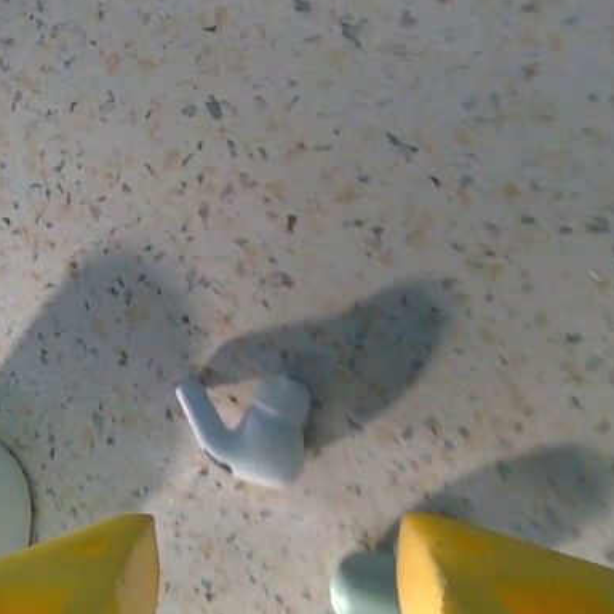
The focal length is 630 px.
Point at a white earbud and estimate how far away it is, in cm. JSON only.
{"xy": [251, 427], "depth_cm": 12.2}
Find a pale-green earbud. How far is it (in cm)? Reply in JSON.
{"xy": [365, 597], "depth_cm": 12.8}
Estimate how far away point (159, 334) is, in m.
0.143
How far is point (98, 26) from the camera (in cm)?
13.9
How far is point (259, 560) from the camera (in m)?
0.140
